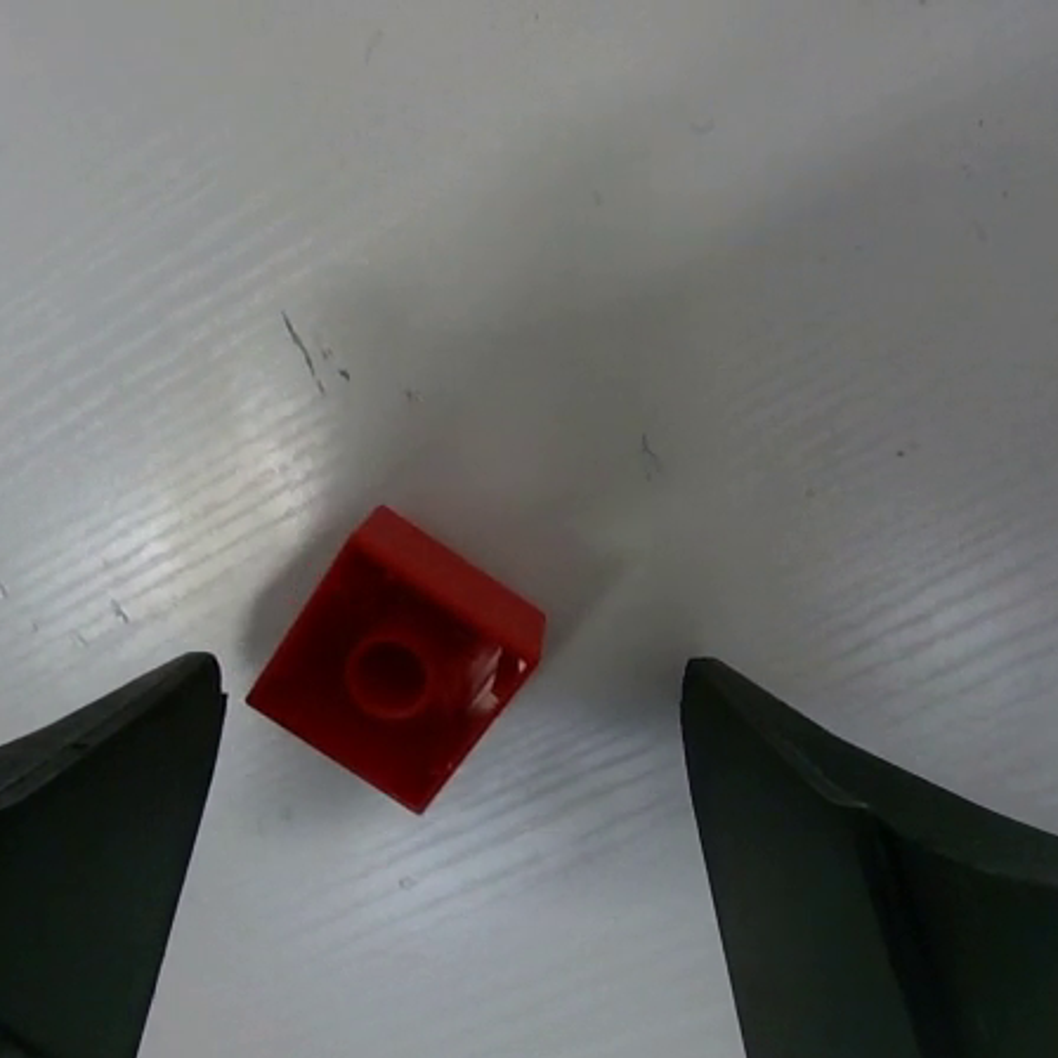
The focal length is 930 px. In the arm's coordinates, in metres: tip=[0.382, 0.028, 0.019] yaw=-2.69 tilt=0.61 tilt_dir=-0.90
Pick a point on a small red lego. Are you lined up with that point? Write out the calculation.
Small red lego: pixel (397, 662)
Where the gripper would land if lowered straight down: (447, 678)
Gap right in the image ≈ -0.006 m
Gap up in the image ≈ 0.006 m
Image right, in the arm's axes = (cos(yaw), sin(yaw)) = (cos(-2.69), sin(-2.69)) = (-0.900, -0.436)
Image up, in the arm's axes = (-sin(yaw), cos(yaw)) = (0.436, -0.900)
Move = gap right · image right + gap up · image up = -0.006 · (-0.900, -0.436) + 0.006 · (0.436, -0.900) = (0.008, -0.003) m
New position = tip + move = (0.382, 0.028) + (0.008, -0.003) = (0.390, 0.025) m
Length of the move = √(0.008² + (-0.003)²) = 0.009 m
Lined up (within 0.02 m)? 0.009 < 0.02, so yes
